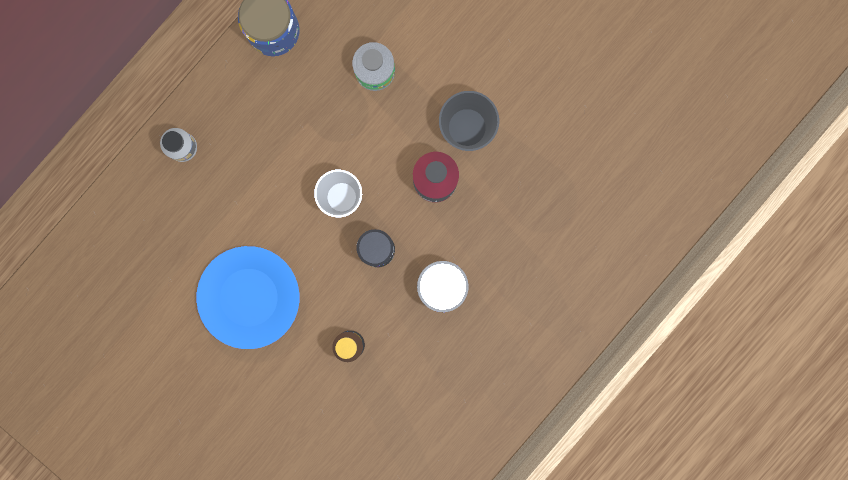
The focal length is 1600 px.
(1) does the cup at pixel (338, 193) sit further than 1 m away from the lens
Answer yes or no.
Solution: yes
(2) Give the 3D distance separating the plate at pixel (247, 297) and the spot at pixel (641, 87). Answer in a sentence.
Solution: That's roughly 0.67 m.
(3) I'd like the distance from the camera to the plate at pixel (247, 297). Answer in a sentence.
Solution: I'd say 2.41 m.
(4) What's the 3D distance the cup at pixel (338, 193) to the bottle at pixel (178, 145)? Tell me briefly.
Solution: 0.25 m or so.
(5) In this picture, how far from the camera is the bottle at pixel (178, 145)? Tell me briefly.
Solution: About 2.32 m.
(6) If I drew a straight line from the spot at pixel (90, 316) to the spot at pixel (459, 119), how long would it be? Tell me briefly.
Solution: Looks like 0.63 m.
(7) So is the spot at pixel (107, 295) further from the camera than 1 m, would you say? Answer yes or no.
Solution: yes
